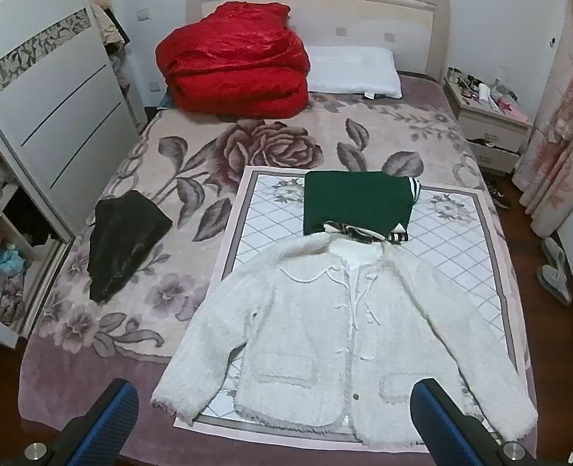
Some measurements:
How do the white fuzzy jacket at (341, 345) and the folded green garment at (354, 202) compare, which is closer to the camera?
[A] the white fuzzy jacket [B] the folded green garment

A

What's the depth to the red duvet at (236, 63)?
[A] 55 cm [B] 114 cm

B

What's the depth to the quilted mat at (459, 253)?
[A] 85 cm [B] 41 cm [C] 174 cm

A

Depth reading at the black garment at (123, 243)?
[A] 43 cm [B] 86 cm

B

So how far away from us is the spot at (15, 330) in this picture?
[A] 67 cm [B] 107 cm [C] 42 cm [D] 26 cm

B

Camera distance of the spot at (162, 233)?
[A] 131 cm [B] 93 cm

B

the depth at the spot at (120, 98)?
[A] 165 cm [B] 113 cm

A

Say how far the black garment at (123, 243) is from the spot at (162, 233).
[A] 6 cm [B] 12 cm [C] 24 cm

B

